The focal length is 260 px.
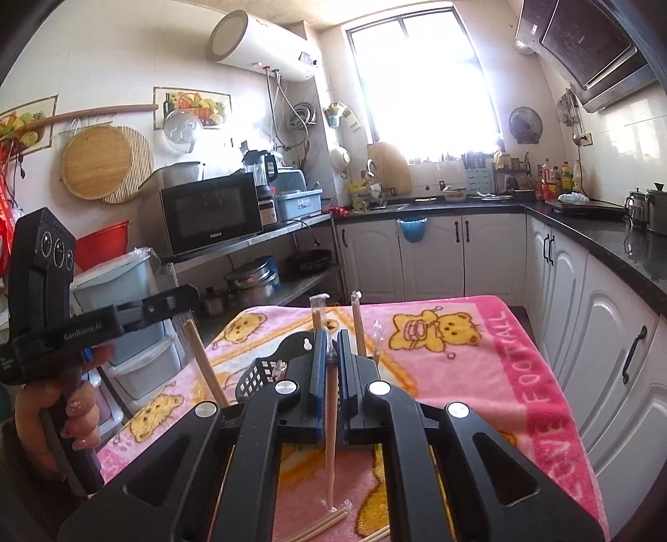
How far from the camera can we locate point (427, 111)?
1.71 metres

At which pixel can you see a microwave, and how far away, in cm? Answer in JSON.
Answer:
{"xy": [211, 216], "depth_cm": 88.2}

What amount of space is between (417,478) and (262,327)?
0.71 m

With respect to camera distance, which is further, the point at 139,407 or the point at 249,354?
the point at 139,407

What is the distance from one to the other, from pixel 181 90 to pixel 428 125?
1.84m

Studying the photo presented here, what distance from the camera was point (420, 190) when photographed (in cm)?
189.9

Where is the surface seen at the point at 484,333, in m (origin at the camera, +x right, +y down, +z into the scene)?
(0.331, 0.127, 0.471)

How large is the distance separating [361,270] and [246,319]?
1.13 m

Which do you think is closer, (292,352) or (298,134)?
(292,352)

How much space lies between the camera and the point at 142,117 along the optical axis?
0.85 m

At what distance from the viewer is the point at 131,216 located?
0.89 m

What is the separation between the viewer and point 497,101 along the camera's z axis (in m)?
1.30

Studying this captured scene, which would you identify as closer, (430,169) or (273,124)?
(273,124)

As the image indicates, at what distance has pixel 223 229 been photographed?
919mm

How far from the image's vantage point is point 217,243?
35.94 inches

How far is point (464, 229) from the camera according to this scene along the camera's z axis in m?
1.33

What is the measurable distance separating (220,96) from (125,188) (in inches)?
35.63

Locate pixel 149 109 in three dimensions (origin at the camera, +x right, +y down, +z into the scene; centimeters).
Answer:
(-94.8, -86.1, 86.6)
